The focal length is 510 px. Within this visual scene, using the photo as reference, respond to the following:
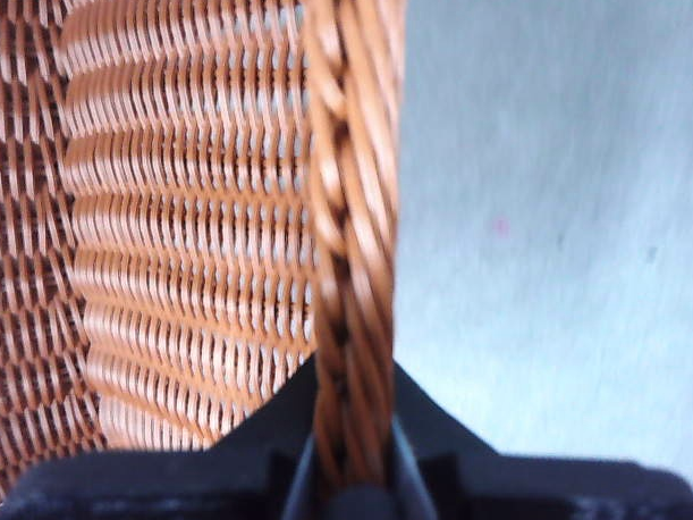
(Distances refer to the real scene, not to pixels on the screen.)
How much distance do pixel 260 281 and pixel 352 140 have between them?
0.363 ft

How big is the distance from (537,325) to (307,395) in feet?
0.871

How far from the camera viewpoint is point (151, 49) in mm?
199

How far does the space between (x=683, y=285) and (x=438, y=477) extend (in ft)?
1.036

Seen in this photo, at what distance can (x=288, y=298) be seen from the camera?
0.180 m

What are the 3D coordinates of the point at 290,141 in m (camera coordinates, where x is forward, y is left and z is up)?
(0.173, 0.019, 0.040)

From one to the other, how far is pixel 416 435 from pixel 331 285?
0.028 meters

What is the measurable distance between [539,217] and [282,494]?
0.978 feet

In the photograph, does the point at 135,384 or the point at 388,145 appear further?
the point at 135,384

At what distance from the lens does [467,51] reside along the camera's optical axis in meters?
0.325

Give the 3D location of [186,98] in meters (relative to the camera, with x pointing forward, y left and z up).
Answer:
(0.192, 0.060, 0.060)

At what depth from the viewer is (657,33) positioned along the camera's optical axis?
30.5 cm

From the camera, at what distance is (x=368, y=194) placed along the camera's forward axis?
3.25 inches

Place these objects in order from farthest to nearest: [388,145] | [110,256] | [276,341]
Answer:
[110,256] > [276,341] > [388,145]

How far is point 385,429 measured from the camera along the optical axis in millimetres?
87

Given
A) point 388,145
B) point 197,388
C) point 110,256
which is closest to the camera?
point 388,145

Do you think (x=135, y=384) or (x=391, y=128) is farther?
(x=135, y=384)

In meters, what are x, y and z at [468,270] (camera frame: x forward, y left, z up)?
(0.335, -0.081, -0.007)

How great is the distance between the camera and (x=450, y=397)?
1.126 feet

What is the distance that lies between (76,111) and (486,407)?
28.8cm

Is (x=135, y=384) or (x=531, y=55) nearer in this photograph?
(x=135, y=384)

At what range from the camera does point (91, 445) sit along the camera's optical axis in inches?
9.52

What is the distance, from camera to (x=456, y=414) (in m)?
0.343
